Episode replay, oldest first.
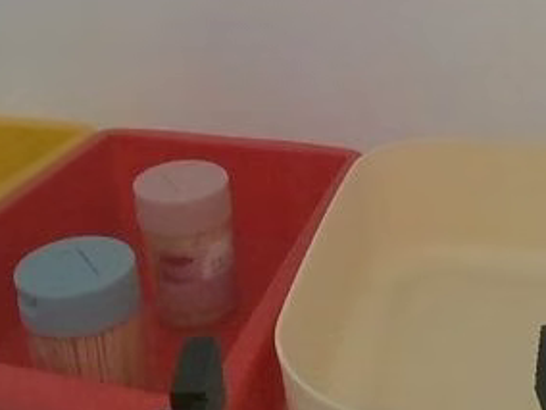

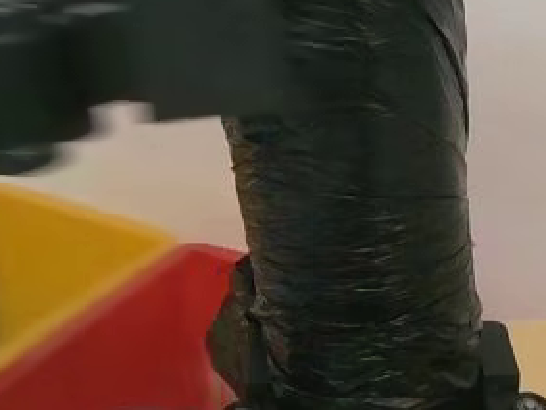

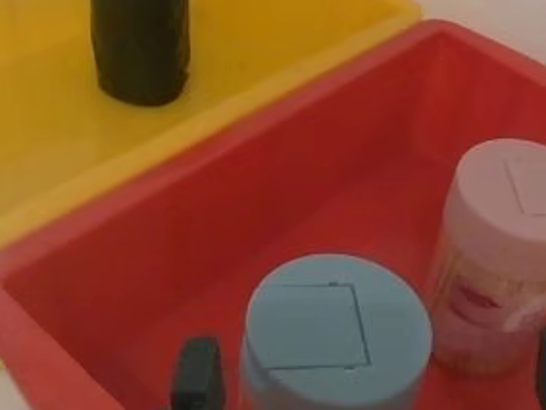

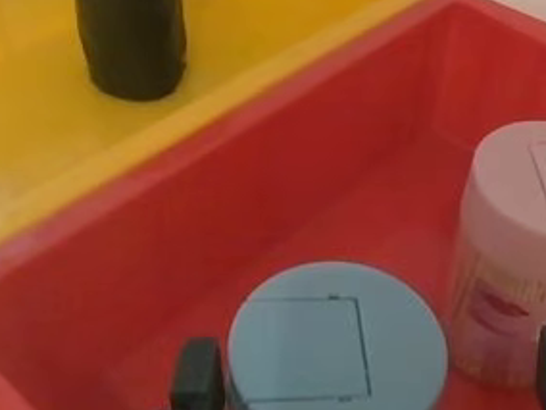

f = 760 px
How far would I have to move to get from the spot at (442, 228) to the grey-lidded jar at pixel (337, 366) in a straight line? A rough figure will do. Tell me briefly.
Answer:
The distance is about 16 cm.
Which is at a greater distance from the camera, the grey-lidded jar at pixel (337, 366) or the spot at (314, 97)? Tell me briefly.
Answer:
The spot at (314, 97) is farther.
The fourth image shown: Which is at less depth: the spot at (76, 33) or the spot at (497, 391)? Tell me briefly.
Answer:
That would be the spot at (497, 391).
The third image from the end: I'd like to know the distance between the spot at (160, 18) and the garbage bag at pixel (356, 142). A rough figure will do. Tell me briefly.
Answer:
Roughly 4 cm.
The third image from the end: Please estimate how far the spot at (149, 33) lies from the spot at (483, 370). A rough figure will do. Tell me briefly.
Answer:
That's roughly 10 cm.
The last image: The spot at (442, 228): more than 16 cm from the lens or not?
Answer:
yes
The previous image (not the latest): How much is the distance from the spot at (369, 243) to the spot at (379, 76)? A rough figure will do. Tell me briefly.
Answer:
Close to 8 cm.
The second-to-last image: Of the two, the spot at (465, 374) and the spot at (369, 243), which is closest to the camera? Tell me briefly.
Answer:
The spot at (465, 374) is nearer.
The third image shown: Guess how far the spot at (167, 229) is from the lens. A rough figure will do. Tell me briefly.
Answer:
28 cm, roughly.
